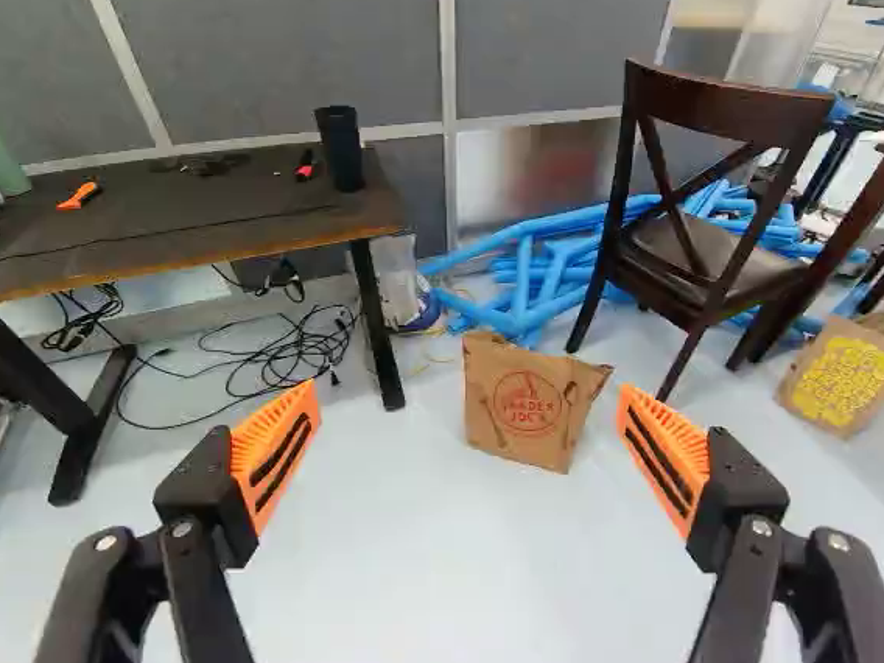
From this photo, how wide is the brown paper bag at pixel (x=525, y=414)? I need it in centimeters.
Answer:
Approx. 32.4 centimeters
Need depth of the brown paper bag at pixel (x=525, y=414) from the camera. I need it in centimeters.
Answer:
Approx. 99.6 centimeters
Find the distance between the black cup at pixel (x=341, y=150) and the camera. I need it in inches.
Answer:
Approx. 31.7 inches
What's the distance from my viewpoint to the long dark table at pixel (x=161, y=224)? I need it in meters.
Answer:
Approx. 0.743 meters
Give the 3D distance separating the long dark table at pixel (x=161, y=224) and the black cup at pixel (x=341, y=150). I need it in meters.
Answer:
Approx. 0.389 meters
